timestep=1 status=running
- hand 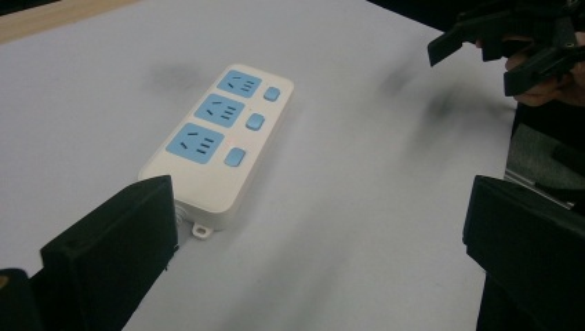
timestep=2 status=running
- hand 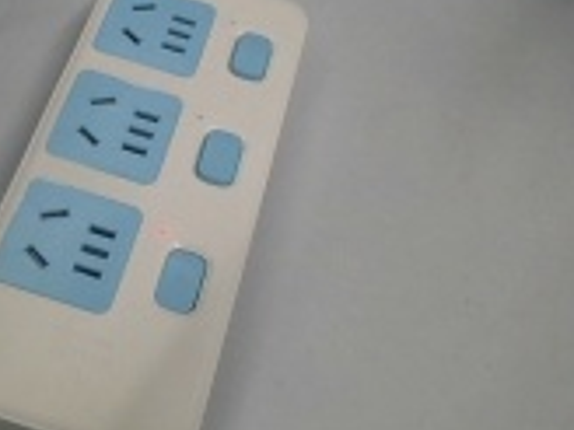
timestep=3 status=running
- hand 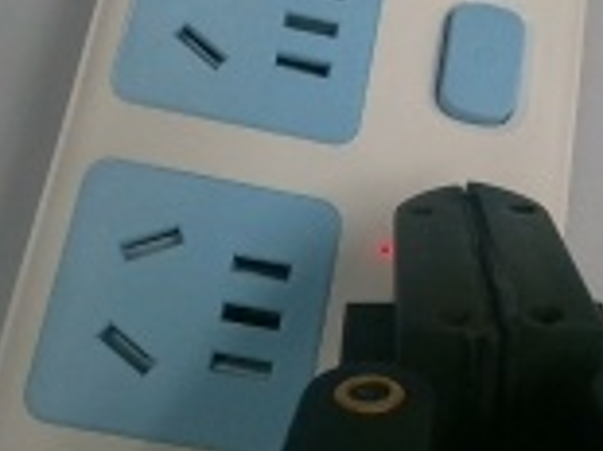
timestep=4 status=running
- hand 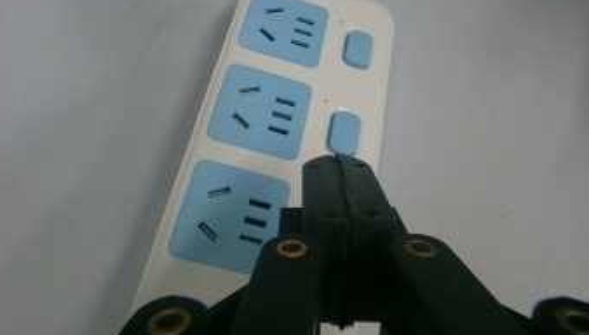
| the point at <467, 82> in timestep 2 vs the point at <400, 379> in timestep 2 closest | The point at <400, 379> in timestep 2. |
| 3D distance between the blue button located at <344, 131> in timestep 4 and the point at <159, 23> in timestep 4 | 11 cm. |
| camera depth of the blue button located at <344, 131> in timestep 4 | 15 cm. |
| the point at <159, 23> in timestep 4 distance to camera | 18 cm. |
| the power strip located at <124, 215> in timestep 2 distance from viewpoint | 21 cm. |
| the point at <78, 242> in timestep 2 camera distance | 20 cm. |
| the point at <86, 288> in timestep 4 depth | 14 cm. |
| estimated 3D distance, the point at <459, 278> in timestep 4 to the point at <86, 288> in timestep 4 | 13 cm. |
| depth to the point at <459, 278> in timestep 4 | 6 cm. |
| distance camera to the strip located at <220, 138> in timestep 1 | 24 cm. |
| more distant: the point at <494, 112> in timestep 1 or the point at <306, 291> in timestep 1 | The point at <494, 112> in timestep 1. |
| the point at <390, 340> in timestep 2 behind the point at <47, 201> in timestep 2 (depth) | 4 cm. |
